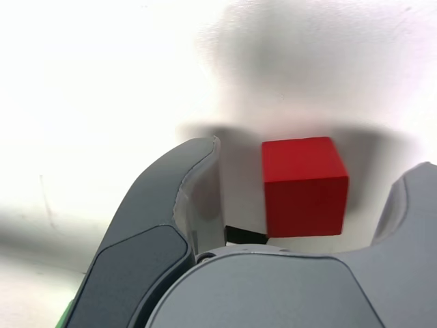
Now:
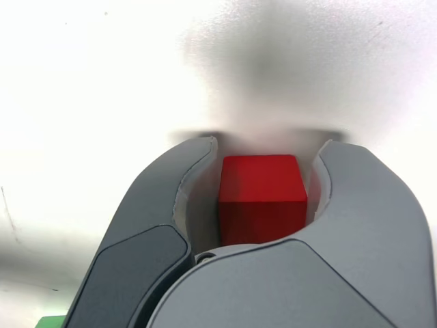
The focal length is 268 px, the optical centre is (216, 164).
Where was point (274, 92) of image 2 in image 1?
[301, 79]
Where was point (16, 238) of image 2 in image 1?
[51, 224]
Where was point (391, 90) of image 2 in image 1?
[416, 75]
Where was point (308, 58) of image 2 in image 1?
[335, 46]
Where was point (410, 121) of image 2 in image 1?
[435, 105]
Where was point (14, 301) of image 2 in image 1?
[47, 283]
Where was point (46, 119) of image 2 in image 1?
[84, 109]
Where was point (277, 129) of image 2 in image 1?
[303, 115]
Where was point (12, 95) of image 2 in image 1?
[54, 87]
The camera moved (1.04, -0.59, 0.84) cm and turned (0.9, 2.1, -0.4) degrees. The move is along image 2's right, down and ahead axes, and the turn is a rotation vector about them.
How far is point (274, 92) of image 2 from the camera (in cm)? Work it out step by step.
In image 1: (301, 79)
Lens distortion: small
With the camera's turn undone = (301, 79) rotated by (-0.9, -2.1, 0.4) degrees = (290, 85)
Shift in x = 290 - 274 = 16 px
Pixels from centre = 290 - 216 = 74 px
Depth = (focal length * move right - pixels from centre * move ahead) / shift = (268 * 1.04 - 74 * 0.84) / 16 = (278.72 - 62.16) / 16 = 216.56 / 16 = 13.5 cm
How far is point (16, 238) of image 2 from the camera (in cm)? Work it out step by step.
In image 1: (51, 224)
Lens distortion: small
With the camera's turn undone = (51, 224) rotated by (-0.9, -2.1, 0.4) degrees = (36, 229)
Shift in x = 36 - 16 = 20 px
Pixels from centre = 36 - 216 = -180 px
Depth = (focal length * move right - pixels from centre * move ahead) / shift = (268 * 1.04 - (-180) * 0.84) / 20 = (278.72 - (-151.2)) / 20 = 429.92 / 20 = 21.5 cm
